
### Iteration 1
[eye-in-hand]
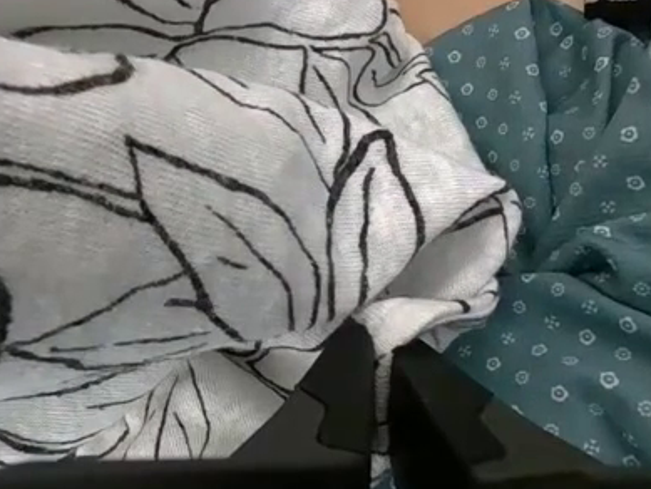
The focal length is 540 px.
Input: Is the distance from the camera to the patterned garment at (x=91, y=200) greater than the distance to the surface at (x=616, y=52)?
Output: No
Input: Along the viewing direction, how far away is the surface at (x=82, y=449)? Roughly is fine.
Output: About 0.12 meters
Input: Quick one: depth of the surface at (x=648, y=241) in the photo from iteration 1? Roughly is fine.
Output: About 0.10 meters

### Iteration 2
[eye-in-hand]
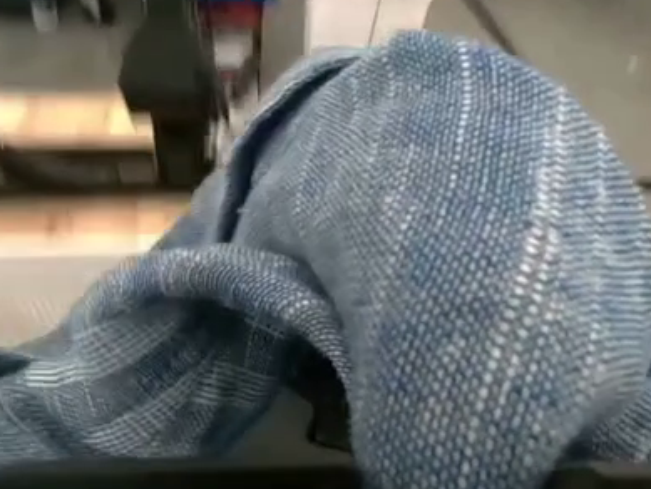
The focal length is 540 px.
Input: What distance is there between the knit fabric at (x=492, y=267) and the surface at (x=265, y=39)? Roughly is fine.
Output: About 2.31 meters

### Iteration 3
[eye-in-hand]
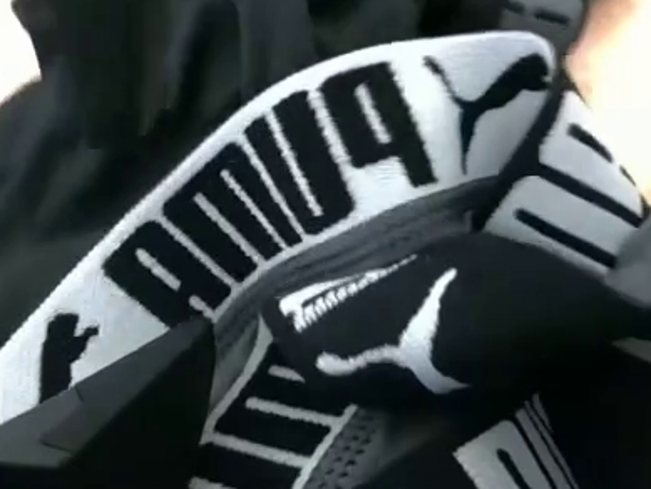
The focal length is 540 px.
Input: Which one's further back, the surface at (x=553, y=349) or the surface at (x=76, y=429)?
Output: The surface at (x=553, y=349)
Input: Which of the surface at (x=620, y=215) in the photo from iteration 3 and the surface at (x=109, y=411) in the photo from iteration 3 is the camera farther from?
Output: The surface at (x=620, y=215) in the photo from iteration 3
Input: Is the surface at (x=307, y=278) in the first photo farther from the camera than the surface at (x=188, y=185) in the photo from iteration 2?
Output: No
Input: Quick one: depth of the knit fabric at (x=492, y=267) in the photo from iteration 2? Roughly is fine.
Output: About 0.08 meters
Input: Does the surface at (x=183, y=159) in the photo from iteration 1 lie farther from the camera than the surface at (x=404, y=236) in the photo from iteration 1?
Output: No
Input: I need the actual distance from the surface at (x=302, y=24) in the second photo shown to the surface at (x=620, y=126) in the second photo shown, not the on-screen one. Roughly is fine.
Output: About 1.38 meters
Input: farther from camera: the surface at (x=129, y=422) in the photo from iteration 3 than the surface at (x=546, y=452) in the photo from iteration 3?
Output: No
